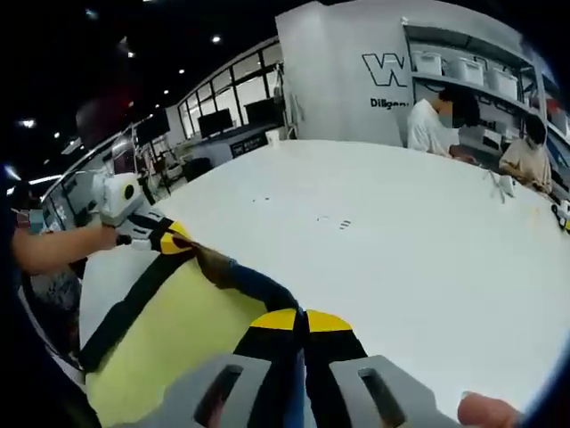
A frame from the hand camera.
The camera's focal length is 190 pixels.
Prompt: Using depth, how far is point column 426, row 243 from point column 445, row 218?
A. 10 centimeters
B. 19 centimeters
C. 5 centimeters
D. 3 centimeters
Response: A

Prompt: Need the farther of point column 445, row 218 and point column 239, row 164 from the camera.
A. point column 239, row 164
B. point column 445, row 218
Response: A

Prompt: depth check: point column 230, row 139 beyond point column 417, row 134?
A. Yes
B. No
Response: A

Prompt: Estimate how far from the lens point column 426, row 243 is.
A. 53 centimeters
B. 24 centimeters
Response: B

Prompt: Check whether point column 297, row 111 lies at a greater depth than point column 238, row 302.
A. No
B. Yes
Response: B

